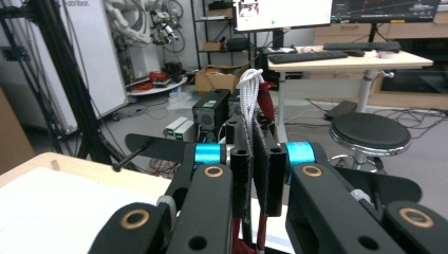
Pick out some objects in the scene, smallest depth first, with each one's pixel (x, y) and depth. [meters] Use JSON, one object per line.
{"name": "wooden desk", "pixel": [144, 183], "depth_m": 0.483}
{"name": "black round stool", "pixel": [368, 134], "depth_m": 0.968}
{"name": "wooden desk", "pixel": [371, 64], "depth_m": 1.145}
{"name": "black keyboard", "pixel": [287, 57], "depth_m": 1.316}
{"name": "black computer mouse", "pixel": [354, 53], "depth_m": 1.317}
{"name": "black keyboard", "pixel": [389, 46], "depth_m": 1.376}
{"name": "computer monitor", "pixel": [276, 16], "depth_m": 1.431}
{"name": "black power supply box", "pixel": [210, 113], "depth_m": 1.544}
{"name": "black power supply box", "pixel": [234, 102], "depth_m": 1.700}
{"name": "whiteboard", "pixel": [99, 68], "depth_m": 2.080}
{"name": "black power supply box", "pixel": [344, 107], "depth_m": 2.175}
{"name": "cardboard box", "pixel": [208, 78], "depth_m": 2.603}
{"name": "cardboard box", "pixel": [227, 13], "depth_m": 2.728}
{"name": "cardboard box", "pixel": [215, 46], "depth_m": 2.901}

